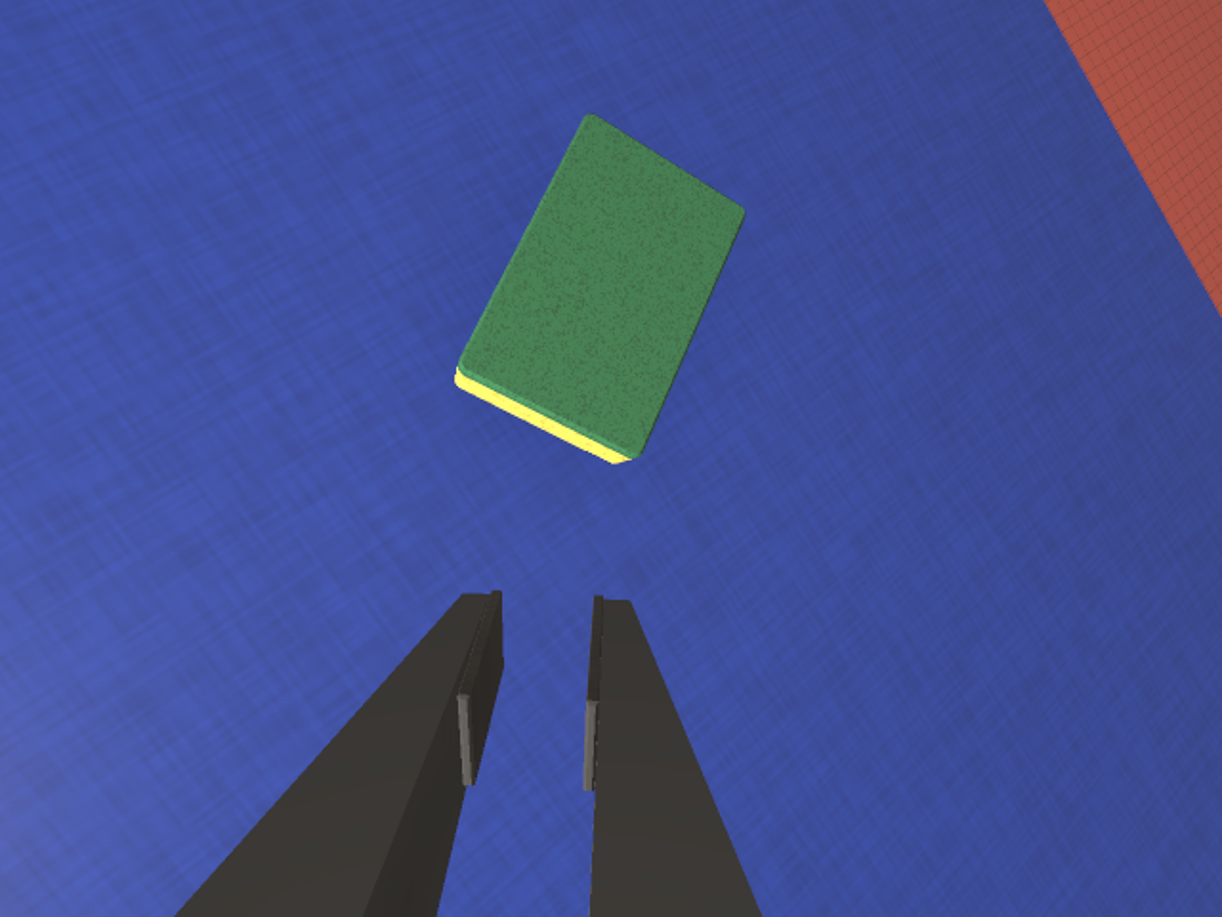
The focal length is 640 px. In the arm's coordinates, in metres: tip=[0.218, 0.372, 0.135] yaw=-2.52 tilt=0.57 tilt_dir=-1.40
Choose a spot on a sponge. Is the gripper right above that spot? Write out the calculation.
Sponge: pixel (602, 295)
Going straight down, the gripper lands at: (499, 586)
Error right in the picture ≈ 0.021 m
Error up in the picture ≈ 0.088 m
Picture right, in the arm's axes = (cos(yaw), sin(yaw)) = (cos(-2.52), sin(-2.52)) = (-0.813, -0.582)
Picture up, in the arm's axes = (-sin(yaw), cos(yaw)) = (0.582, -0.813)
Move = error right · picture right + error up · picture up = 0.021 · (-0.813, -0.582) + 0.088 · (0.582, -0.813) = (0.034, -0.084) m
New position = tip + move = (0.218, 0.372) + (0.034, -0.084) = (0.252, 0.288) m
Length of the move = √(0.034² + (-0.084)²) = 0.091 m
Lined up (within 0.02 m)? 0.091 ≥ 0.02, so no
